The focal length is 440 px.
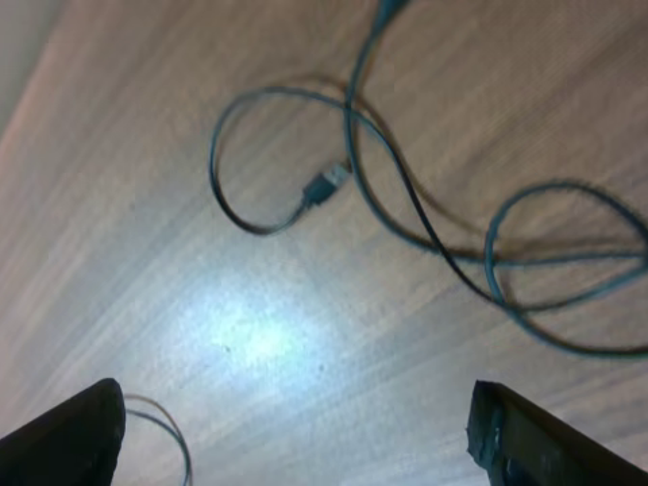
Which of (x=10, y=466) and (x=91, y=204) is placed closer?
(x=10, y=466)

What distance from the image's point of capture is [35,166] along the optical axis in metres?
0.424

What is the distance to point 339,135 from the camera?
271 millimetres

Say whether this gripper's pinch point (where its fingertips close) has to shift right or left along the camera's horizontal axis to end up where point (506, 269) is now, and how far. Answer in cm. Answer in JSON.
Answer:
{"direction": "right", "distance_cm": 10.1}

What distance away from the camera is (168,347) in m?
0.363

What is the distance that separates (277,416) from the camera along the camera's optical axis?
0.318 m

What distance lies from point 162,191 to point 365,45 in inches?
7.56

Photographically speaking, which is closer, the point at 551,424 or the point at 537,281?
the point at 551,424

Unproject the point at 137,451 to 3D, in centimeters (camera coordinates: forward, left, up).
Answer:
(40.0, 17.5, -19.5)

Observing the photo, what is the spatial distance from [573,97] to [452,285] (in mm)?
110

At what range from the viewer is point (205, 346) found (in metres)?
0.343

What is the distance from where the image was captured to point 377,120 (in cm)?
25.8

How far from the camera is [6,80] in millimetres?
410

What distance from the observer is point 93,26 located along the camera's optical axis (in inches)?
14.28

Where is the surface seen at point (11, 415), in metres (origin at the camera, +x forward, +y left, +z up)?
(0.504, 0.375, -0.207)

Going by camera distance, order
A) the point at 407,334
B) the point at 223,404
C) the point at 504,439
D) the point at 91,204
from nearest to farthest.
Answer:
1. the point at 504,439
2. the point at 407,334
3. the point at 223,404
4. the point at 91,204

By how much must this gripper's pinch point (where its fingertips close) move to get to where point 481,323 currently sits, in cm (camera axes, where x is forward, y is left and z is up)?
(15.0, -9.1, -1.0)

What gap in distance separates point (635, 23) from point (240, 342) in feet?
0.960

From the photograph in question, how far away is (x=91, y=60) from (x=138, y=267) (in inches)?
7.30

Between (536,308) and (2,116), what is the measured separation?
1.706ft

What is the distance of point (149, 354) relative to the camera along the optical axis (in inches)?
14.76

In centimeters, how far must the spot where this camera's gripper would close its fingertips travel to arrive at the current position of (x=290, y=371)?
22.1

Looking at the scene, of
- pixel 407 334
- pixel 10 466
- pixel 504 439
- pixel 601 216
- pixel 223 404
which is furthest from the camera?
pixel 223 404

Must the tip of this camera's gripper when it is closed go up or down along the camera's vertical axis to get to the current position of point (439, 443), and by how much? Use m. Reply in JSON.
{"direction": "down", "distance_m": 0.085}

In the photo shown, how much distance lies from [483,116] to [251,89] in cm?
15.3

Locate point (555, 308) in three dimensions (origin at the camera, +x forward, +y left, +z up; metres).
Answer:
(0.228, -0.118, -0.033)

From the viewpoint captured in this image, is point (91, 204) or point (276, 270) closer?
point (276, 270)
